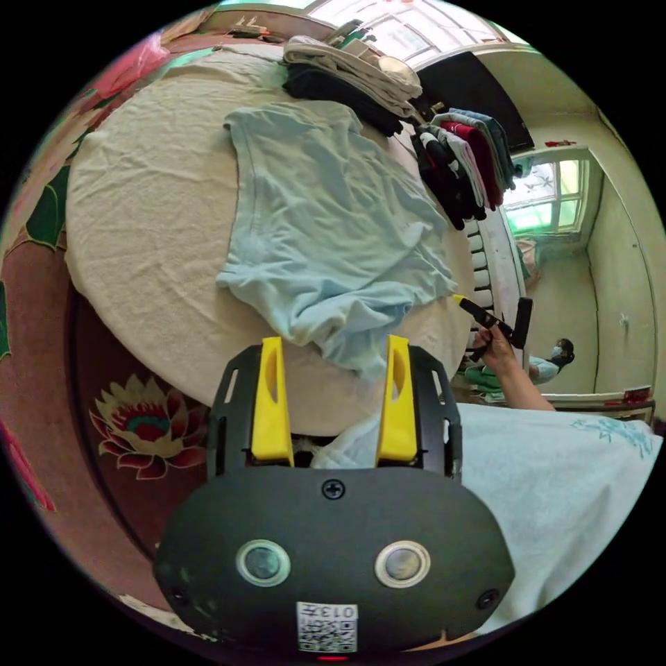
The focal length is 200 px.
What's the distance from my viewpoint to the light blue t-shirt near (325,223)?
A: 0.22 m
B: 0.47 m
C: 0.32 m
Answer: A
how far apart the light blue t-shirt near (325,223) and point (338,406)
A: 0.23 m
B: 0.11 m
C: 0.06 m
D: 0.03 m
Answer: A
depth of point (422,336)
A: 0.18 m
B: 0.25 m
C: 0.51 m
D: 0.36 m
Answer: D
